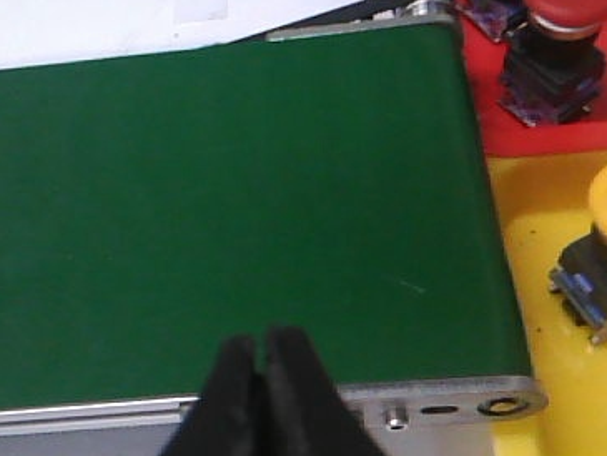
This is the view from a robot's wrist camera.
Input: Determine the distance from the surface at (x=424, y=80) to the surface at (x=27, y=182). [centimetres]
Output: 15.8
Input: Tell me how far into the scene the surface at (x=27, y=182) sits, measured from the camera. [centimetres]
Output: 30.8
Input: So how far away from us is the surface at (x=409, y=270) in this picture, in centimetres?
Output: 27.4
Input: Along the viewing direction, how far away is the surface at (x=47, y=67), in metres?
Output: 0.335
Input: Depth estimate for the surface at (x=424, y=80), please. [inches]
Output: 12.3
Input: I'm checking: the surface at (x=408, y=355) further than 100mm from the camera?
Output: yes
